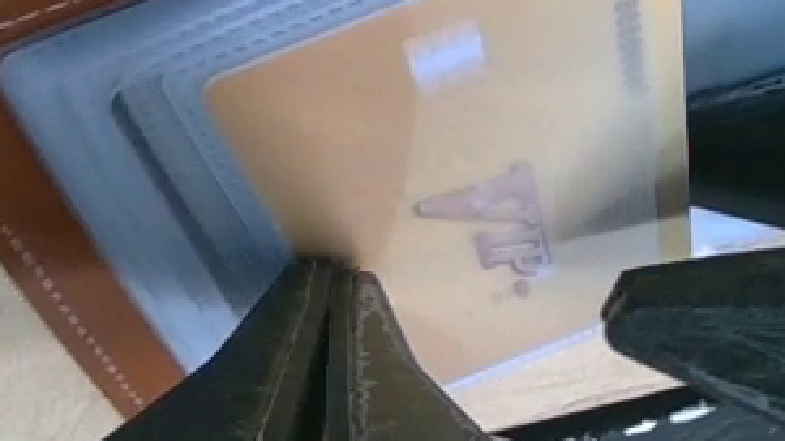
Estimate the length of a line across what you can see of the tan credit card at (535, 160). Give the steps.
True size ≈ 5.3 cm
Opposite edges: (305, 252), (684, 102)
Size in the image = sqrt((684 - 305)^2 + (252 - 102)^2) = 408 px
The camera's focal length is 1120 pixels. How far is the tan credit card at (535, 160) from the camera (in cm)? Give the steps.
Depth = focal length * true size / size in the image = 1120 * 5.3 / 408 = 14.5 cm
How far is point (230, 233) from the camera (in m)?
0.140
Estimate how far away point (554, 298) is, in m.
0.176
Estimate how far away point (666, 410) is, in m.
0.255
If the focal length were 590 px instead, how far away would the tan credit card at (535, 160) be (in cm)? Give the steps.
Depth = focal length * true size / size in the image = 590 * 5.3 / 408 = 7.7 cm
